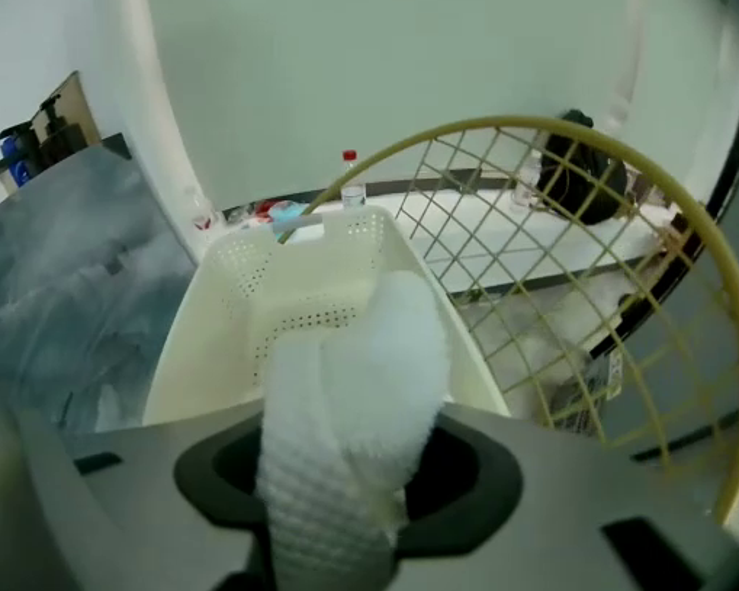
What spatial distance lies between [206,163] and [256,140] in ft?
0.495

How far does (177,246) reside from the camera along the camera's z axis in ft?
1.380

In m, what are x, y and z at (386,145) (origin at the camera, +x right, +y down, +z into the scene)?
(0.059, -0.436, 0.564)

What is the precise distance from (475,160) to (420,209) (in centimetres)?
29.0

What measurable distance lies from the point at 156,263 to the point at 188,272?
11.7 centimetres

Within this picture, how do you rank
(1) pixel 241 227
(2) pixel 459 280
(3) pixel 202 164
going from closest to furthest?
(3) pixel 202 164
(1) pixel 241 227
(2) pixel 459 280

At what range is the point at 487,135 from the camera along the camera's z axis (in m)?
0.615

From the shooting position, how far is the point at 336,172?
0.578 m

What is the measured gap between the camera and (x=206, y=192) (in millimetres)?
483

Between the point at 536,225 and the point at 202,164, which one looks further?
the point at 536,225

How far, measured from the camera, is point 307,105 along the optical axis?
42.8 centimetres

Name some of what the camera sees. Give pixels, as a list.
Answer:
- basket (231,314)

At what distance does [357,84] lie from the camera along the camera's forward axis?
0.424 meters

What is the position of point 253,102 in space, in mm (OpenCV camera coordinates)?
(-272, -475, 378)

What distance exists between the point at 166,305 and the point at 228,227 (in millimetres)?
369

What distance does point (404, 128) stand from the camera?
0.540 meters

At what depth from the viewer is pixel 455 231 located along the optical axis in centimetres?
65.8

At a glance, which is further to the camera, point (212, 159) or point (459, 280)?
point (459, 280)
